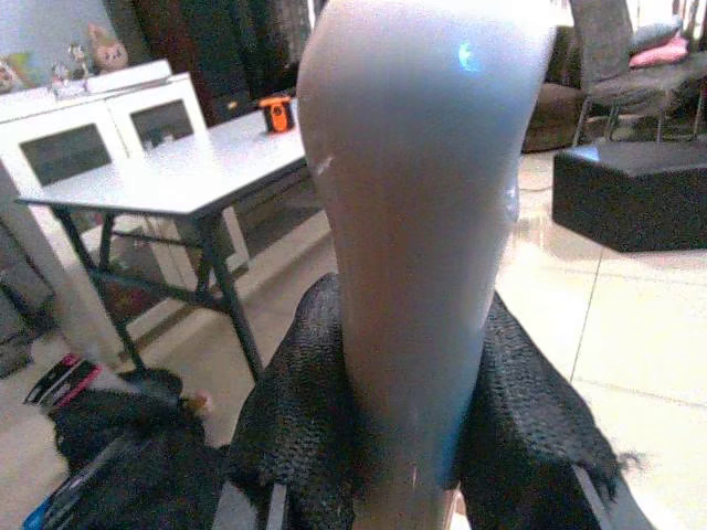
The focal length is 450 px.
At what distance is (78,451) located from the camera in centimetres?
90.3

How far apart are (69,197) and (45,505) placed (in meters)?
0.590

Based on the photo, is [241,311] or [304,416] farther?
[241,311]

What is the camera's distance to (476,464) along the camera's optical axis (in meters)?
0.063

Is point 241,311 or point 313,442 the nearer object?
point 313,442

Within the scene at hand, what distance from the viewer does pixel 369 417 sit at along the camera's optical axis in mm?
66

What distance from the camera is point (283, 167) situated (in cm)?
82.8

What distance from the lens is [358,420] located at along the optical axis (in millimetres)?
68

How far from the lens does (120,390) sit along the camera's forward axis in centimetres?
96.8

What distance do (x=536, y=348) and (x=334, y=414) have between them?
0.108ft

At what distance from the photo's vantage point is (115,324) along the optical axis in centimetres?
121.6

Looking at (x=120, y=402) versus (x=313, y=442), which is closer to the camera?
(x=313, y=442)

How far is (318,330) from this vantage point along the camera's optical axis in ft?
0.224

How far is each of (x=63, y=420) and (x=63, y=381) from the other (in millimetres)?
78

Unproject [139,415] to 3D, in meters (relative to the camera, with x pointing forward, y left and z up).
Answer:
(0.930, 0.454, -0.310)

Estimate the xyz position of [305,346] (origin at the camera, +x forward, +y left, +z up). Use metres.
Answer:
(0.066, 0.008, -0.012)

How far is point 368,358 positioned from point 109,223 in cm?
118.2

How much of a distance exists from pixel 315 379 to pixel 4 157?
150.5 cm

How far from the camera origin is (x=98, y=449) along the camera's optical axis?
0.890m

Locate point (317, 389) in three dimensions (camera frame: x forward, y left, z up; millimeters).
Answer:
(63, 6, -17)

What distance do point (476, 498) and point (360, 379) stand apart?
2.3 cm
